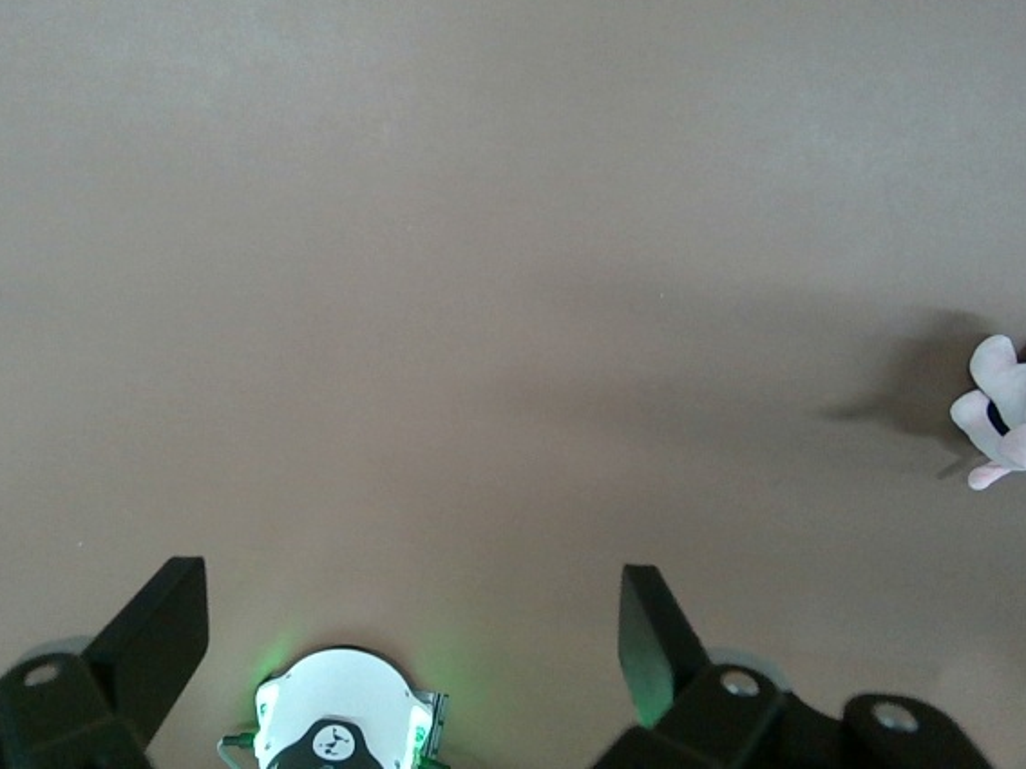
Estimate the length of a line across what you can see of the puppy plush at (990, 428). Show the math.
Actual size ≈ 13.0 cm
Opposite edges: (990, 337), (990, 484)
Size in pixels = 484 − 337 = 147 px
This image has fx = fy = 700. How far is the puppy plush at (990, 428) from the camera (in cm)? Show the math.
Depth = focal length × actual size ÷ size in pixels = 700 × 13.0 ÷ 147 = 61.9 cm
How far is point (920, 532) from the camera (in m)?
0.656
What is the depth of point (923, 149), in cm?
56.7
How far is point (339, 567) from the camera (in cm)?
68.1
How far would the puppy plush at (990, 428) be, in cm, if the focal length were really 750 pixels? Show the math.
Depth = focal length × actual size ÷ size in pixels = 750 × 13.0 ÷ 147 = 66.3 cm
